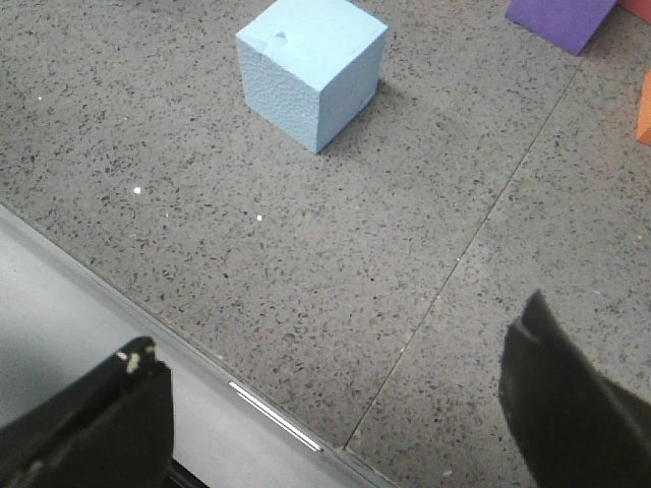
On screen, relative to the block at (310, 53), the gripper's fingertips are lower.
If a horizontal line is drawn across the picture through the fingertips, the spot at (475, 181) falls above it.
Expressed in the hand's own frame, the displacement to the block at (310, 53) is 1.1 cm left, 6.6 cm up and 18.5 cm forward.
